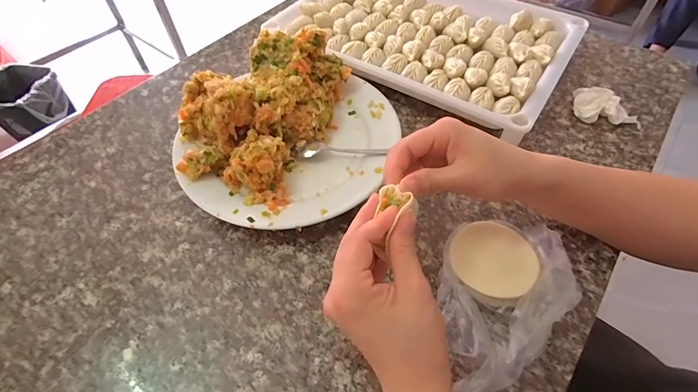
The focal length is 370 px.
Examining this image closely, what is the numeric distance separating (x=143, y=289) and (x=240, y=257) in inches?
3.49

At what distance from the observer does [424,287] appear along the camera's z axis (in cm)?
24.2

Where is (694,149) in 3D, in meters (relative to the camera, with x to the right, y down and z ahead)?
(1.273, -0.170, 1.365)

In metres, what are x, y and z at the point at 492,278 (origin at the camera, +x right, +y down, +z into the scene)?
(0.121, 0.070, 0.313)

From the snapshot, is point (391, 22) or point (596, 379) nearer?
point (596, 379)

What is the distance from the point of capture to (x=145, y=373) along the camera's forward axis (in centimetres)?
29.7

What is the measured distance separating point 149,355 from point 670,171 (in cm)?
163.7

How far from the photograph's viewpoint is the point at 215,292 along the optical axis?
336 mm

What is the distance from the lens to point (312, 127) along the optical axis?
0.416m

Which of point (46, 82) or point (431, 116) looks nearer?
point (431, 116)

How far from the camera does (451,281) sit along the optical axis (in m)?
0.331

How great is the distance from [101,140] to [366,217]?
372mm

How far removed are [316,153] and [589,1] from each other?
6.561ft

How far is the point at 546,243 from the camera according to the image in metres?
0.329

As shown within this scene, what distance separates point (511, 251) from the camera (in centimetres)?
32.6

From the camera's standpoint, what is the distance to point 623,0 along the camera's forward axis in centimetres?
188.4

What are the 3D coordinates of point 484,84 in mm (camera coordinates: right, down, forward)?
(161, -132, 441)

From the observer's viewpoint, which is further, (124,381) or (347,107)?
(347,107)

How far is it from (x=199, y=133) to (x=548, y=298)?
0.379 m

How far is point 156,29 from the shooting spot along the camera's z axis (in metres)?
1.518

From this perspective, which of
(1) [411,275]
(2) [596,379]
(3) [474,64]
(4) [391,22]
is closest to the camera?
(1) [411,275]

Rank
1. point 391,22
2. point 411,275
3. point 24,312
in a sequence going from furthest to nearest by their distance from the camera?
point 391,22
point 24,312
point 411,275

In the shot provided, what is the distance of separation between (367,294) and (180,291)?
0.200 metres
